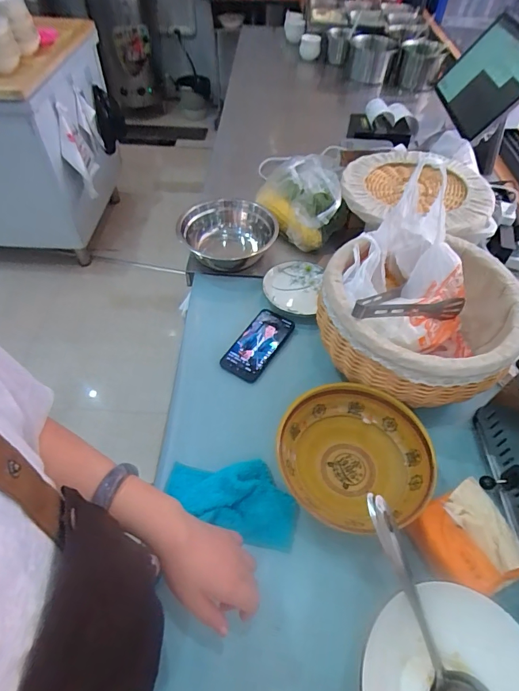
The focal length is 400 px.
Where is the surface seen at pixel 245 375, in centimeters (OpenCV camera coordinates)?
(-2.5, 5.2, 70.5)

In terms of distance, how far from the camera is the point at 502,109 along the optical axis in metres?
0.930

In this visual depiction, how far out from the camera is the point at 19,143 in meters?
1.597

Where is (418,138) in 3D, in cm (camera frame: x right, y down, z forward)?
(46.3, -60.4, 117.9)

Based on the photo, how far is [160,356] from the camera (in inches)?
70.84

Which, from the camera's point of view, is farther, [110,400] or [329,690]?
[110,400]

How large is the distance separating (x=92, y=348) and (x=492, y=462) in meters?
1.643

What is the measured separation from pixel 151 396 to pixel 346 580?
125.5cm

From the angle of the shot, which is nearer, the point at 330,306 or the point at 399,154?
the point at 330,306

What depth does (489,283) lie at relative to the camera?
2.293 feet

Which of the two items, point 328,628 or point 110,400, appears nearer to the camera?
point 328,628

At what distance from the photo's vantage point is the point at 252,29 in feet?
7.637

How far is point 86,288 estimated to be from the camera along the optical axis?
205.7 cm

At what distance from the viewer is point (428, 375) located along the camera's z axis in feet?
1.837

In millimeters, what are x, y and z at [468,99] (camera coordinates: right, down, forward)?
(543, -641, 1052)

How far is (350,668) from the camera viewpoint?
1.520ft

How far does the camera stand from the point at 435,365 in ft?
1.811

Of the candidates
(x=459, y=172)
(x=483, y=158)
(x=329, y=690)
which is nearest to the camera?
(x=329, y=690)

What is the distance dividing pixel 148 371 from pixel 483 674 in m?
1.501

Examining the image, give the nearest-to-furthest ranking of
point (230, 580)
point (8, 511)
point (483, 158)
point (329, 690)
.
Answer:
point (8, 511) < point (230, 580) < point (329, 690) < point (483, 158)

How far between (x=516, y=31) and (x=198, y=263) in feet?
3.194

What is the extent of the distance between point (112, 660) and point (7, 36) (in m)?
1.962

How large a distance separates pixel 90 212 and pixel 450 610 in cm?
182.8
